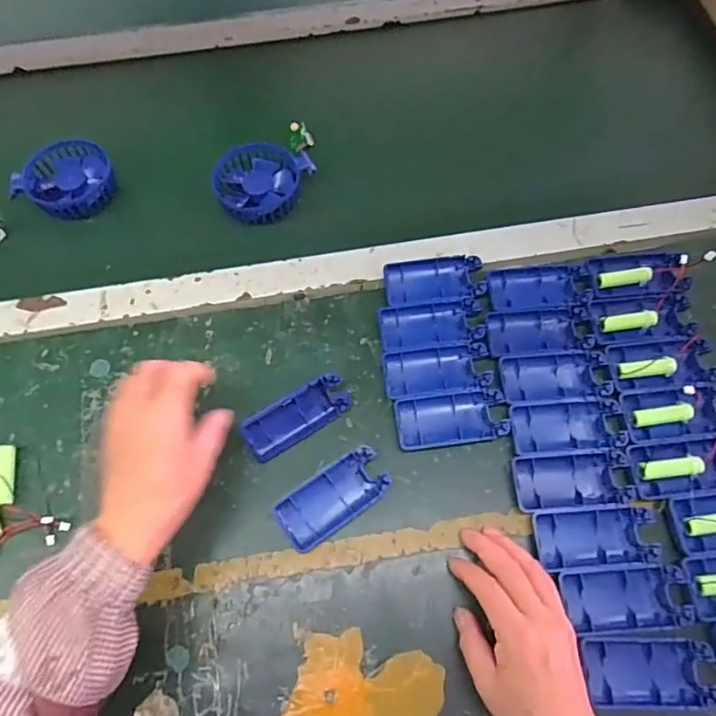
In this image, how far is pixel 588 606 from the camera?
417mm

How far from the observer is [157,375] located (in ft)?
1.302

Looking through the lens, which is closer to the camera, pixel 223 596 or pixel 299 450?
pixel 223 596

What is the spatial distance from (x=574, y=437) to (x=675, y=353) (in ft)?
0.407

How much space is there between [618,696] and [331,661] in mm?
208

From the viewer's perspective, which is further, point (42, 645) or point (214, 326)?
point (214, 326)

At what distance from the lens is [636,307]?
505mm

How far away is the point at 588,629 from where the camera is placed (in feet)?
1.328

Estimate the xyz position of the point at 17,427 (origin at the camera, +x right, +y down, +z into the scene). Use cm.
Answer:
(-30.0, 6.1, 48.7)

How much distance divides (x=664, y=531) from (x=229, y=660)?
352mm

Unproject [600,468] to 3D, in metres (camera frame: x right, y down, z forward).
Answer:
(0.202, 0.092, 0.460)

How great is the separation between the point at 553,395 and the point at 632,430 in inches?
2.74

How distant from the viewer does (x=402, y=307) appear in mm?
521

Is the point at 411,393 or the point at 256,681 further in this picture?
the point at 411,393

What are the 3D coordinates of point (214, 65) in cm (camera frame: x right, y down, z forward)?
(-18.8, -38.3, 72.4)

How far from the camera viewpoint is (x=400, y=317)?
1.707 feet

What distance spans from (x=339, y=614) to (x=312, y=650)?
1.25 inches

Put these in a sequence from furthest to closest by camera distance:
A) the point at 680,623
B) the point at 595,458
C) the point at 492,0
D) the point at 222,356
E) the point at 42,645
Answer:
the point at 492,0
the point at 222,356
the point at 595,458
the point at 680,623
the point at 42,645

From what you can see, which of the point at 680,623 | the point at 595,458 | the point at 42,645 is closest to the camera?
the point at 42,645

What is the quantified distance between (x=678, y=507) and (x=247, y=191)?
490 mm

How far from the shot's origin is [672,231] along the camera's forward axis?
0.548 meters

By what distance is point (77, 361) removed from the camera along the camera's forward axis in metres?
0.511

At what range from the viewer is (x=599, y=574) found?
42.4cm
